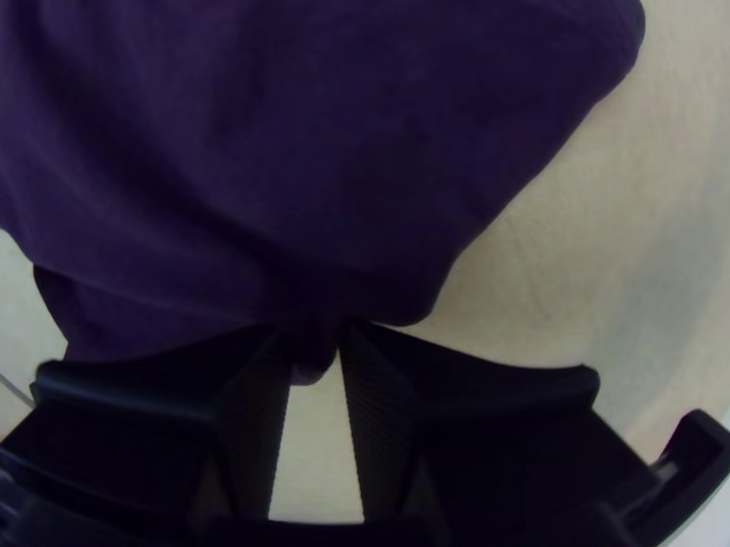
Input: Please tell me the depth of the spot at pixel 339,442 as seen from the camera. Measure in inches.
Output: about 6.2 in
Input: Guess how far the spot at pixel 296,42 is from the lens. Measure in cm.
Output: about 8.8 cm
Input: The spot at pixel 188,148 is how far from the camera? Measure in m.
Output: about 0.101 m
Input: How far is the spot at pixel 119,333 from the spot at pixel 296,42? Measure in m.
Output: about 0.144 m
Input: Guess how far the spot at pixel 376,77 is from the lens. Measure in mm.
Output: about 93 mm
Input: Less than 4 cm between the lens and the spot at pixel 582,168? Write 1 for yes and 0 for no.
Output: 0
